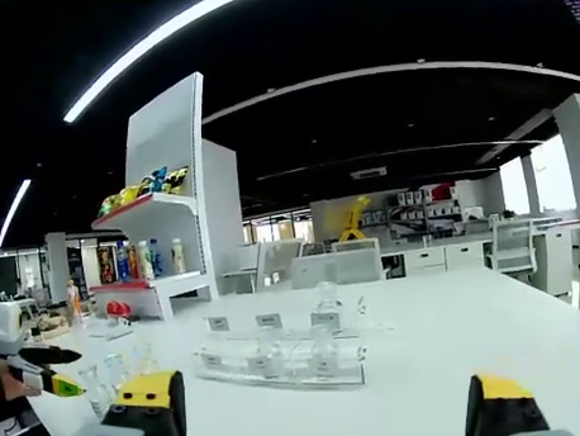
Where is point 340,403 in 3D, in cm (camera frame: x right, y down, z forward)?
(6.4, 26.1, 30.7)

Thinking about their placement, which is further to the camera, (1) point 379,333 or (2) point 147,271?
(2) point 147,271

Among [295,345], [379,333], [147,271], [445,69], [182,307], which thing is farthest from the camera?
[445,69]

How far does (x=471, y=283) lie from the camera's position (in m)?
0.77

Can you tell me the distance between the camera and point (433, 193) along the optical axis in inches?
222.94

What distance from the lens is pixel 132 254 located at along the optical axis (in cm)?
136.3

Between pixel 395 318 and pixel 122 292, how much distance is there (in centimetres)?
120.6

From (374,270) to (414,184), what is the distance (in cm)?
538.1

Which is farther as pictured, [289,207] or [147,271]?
[289,207]

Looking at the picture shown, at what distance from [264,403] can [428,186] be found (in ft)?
20.96

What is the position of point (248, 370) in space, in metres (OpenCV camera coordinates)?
(-0.082, 0.270, 0.421)

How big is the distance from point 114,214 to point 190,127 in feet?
2.06

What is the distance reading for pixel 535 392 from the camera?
0.17m

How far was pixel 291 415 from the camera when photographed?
29.8 cm

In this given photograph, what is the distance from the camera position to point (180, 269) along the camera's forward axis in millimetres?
1275

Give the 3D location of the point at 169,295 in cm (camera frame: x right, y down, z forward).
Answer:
(-53.9, 32.1, 105.1)

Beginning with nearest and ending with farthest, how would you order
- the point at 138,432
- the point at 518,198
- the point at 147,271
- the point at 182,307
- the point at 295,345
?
the point at 138,432 < the point at 295,345 < the point at 147,271 < the point at 182,307 < the point at 518,198

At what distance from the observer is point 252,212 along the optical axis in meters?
6.08

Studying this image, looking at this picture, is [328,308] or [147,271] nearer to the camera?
[328,308]

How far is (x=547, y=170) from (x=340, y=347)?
21.185 ft

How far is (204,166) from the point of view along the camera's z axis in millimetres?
3415

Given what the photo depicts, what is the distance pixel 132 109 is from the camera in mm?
2687

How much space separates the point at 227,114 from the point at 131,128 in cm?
203.8
